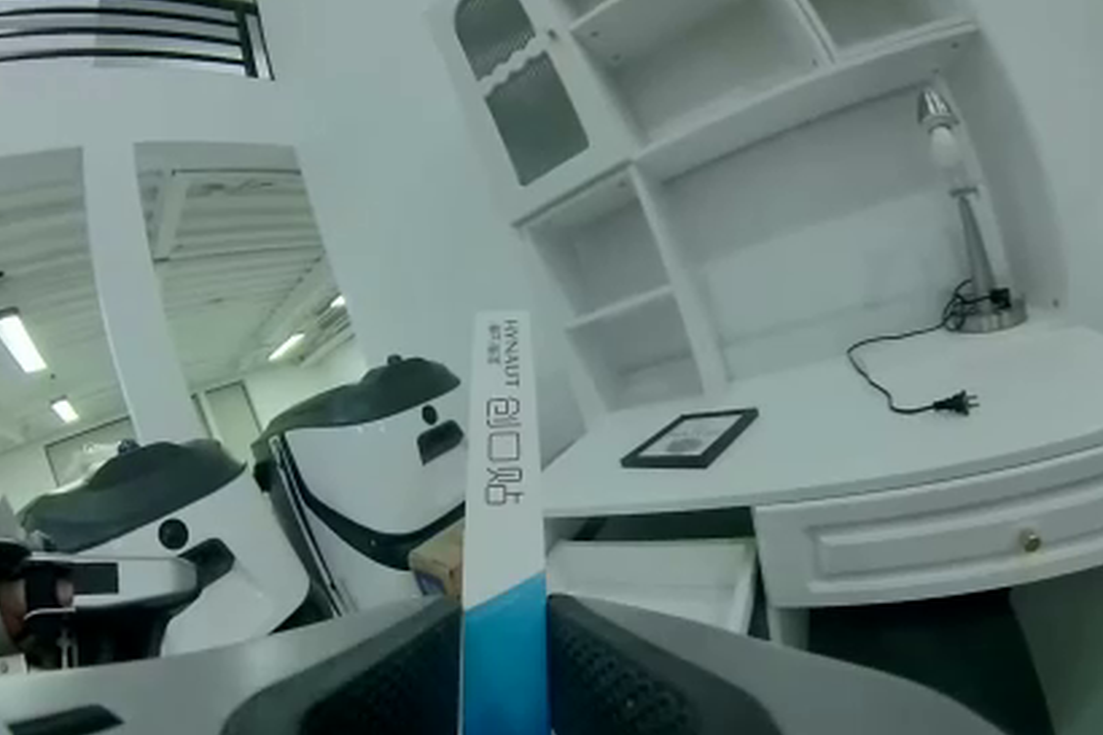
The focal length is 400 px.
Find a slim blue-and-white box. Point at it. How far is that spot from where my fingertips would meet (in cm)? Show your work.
Where the fingertips would meet: pixel (482, 588), depth ≈ 10.7 cm
Slim blue-and-white box: pixel (499, 518), depth ≈ 11.6 cm
Forward = object depth - fingertip depth = 11.6 - 10.7 = 0.9 cm
Right of the fingertips ≈ 0.5 cm
Down from the fingertips ≈ -1.8 cm
Total distance = √(forward² + right² + down²) = √(0.9² + 0.5² + (-1.8)²) = 2.1 cm
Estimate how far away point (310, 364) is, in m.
5.828
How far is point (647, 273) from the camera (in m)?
0.947
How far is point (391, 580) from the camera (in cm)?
90.4
